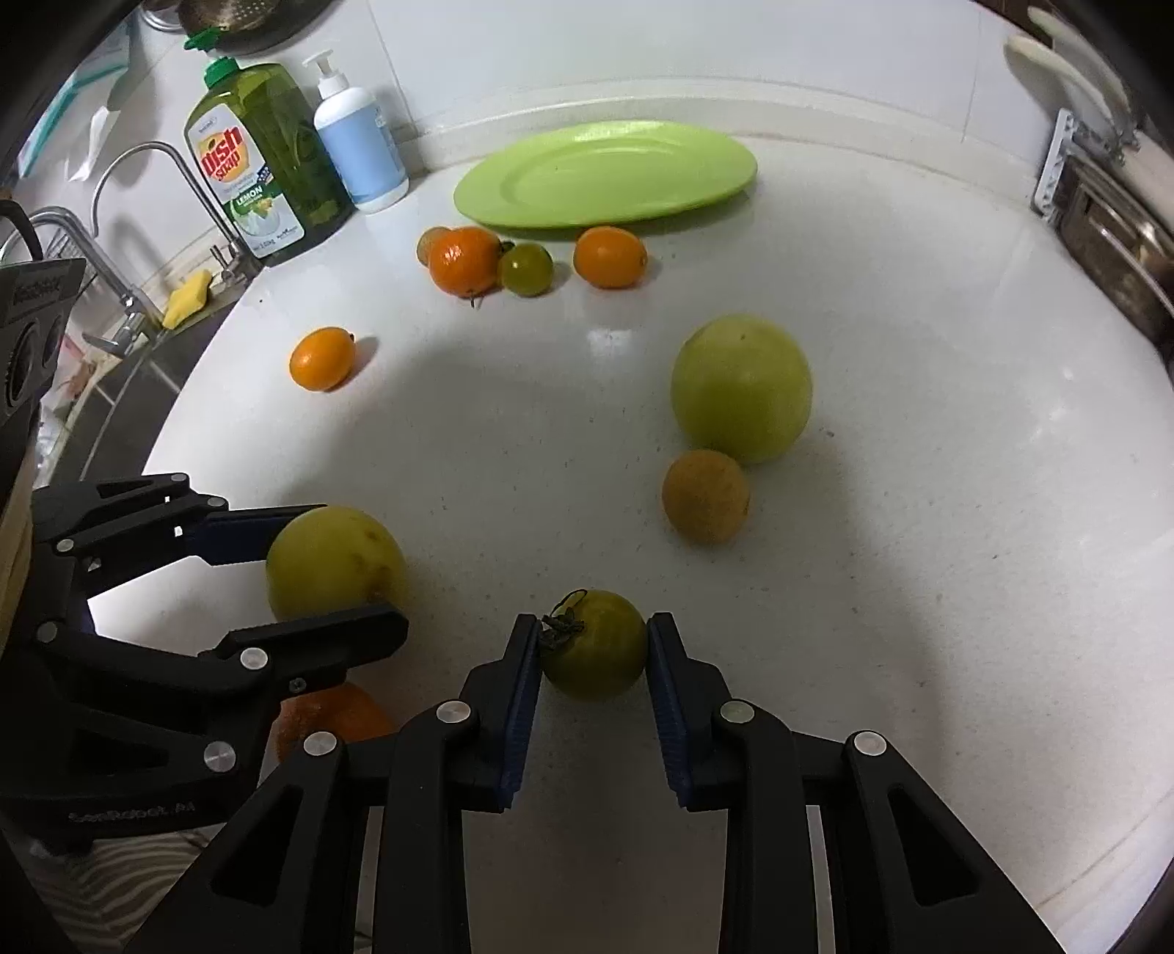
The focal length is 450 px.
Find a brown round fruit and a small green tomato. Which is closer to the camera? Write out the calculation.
Brown round fruit: at (705, 495), depth ≈ 13.0 cm
Small green tomato: at (596, 646), depth ≈ 10.3 cm
Compare the depths: 10.3 < 13.0
Closer: small green tomato
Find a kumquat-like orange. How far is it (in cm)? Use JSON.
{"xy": [321, 359], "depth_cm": 19.4}
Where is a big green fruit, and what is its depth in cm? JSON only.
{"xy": [740, 388], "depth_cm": 12.8}
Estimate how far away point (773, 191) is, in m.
0.252
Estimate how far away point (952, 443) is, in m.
0.148
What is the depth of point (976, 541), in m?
0.129
